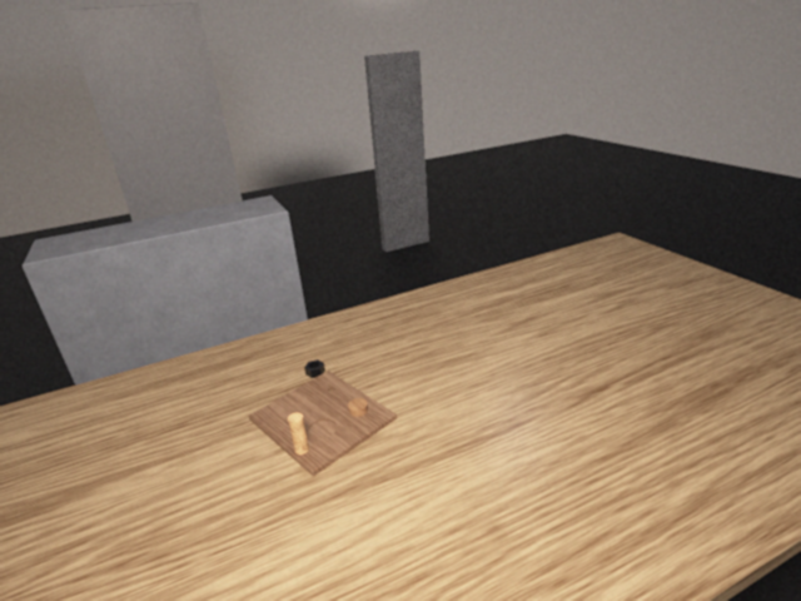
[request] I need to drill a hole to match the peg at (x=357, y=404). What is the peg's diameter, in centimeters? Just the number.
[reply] 3.1
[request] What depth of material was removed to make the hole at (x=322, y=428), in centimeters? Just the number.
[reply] 0.4
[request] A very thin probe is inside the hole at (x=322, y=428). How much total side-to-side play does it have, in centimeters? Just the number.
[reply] 4.5
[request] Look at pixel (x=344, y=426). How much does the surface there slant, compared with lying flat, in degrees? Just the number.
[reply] 0
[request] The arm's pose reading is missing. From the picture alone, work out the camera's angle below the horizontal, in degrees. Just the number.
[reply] 28
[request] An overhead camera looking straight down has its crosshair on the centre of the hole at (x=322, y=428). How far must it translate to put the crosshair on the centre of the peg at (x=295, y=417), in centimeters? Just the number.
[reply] 5.0
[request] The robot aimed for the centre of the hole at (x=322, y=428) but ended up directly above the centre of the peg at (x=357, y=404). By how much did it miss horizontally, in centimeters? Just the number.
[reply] 6.6
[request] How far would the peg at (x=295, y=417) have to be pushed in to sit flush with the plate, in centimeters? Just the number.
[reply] 6.0
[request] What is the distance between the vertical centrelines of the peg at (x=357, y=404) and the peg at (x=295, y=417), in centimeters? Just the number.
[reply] 11.3
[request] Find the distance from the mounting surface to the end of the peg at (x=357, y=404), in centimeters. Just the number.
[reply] 1.2
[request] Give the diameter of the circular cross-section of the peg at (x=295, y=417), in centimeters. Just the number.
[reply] 2.1
